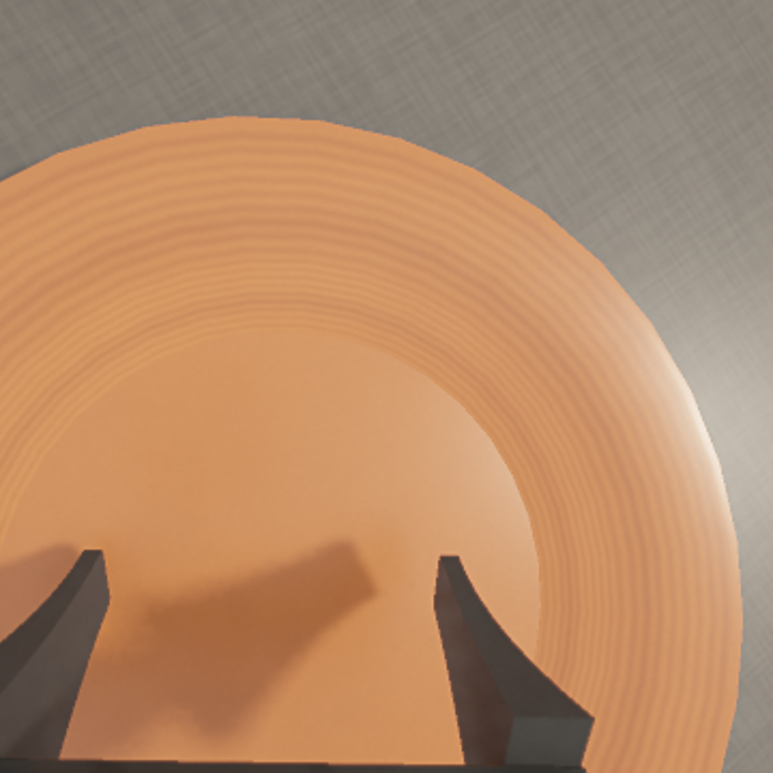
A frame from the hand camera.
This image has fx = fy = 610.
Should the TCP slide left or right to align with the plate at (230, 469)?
Hmm, left.
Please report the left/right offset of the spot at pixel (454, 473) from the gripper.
About 4.9 cm to the right, I think.
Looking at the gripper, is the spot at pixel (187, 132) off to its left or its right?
left
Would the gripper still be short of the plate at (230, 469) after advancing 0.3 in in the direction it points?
yes
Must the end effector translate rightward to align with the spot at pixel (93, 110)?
no
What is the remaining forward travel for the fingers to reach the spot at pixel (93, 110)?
Something like 6.2 cm.
